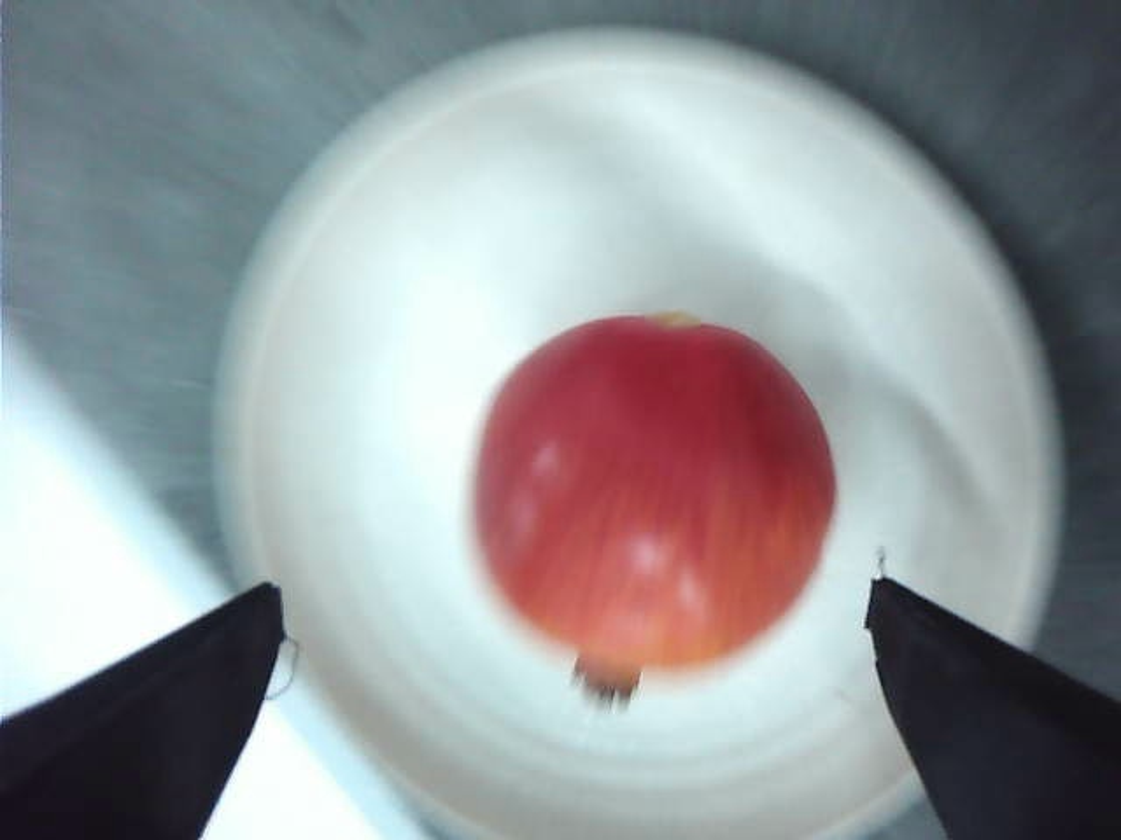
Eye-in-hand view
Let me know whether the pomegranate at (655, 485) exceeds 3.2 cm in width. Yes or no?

Yes.

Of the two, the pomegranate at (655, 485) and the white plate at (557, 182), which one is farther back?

I think the white plate.

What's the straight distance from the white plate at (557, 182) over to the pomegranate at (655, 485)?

9.1 cm

